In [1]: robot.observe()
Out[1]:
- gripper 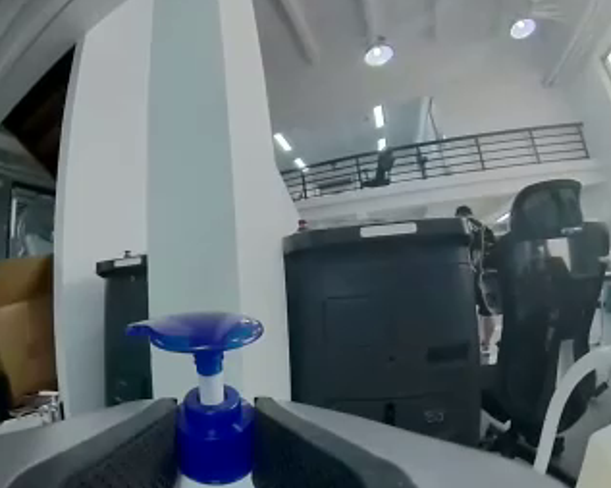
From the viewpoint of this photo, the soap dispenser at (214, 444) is eighty-eight millimetres away.
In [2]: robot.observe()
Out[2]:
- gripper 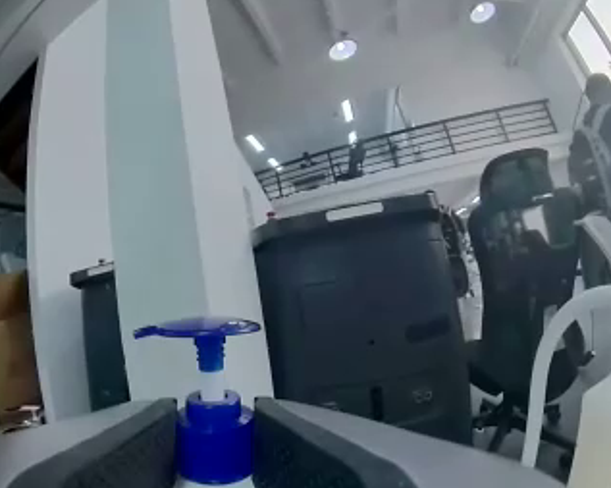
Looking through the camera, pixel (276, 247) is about seven hundred twenty millimetres away.
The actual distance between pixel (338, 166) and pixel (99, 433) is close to six thousand eighty-eight millimetres.
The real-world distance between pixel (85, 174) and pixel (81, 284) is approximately six hundred seventy-six millimetres.
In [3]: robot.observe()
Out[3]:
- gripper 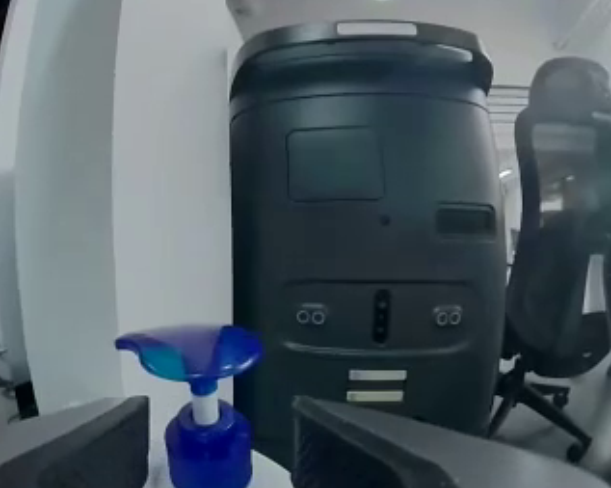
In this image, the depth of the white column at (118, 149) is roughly two hundred seventeen millimetres.
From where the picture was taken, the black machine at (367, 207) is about four hundred eighty-three millimetres away.
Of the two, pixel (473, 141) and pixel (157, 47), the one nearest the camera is pixel (157, 47).
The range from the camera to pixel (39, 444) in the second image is forty-three millimetres.
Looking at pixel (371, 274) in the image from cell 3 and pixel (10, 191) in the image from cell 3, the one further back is pixel (10, 191) in the image from cell 3.
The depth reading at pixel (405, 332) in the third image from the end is seven hundred four millimetres.
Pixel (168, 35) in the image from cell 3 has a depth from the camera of two hundred eighty millimetres.
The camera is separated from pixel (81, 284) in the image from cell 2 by eight hundred forty-one millimetres.
